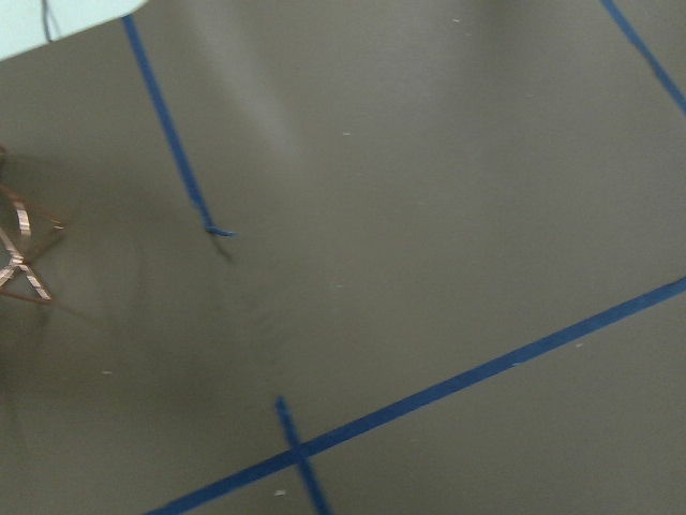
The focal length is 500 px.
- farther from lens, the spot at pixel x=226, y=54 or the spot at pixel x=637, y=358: spot at pixel x=226, y=54
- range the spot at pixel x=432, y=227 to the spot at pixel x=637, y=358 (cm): 17.0
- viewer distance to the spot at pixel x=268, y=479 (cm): 32.8
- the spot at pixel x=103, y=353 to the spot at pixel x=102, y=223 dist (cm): 9.9
